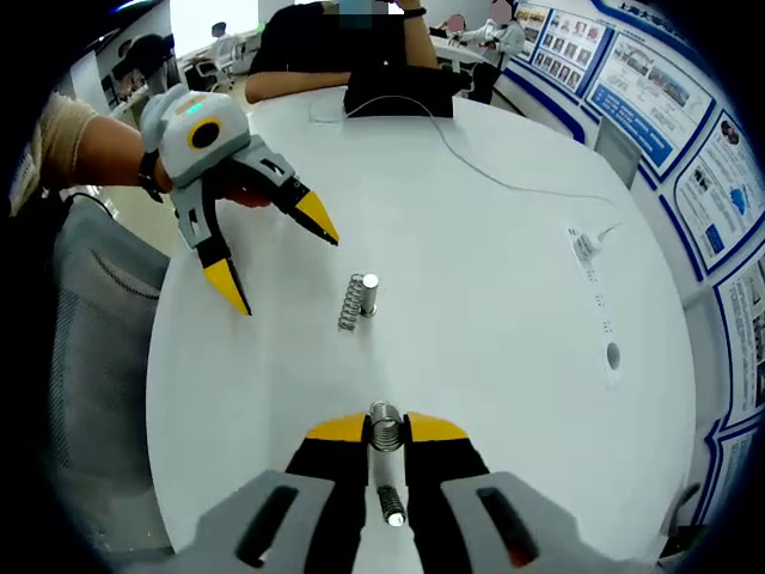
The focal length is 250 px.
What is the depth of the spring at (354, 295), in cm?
24.6
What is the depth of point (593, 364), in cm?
23.8
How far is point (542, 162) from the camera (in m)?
0.419
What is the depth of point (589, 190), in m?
0.419
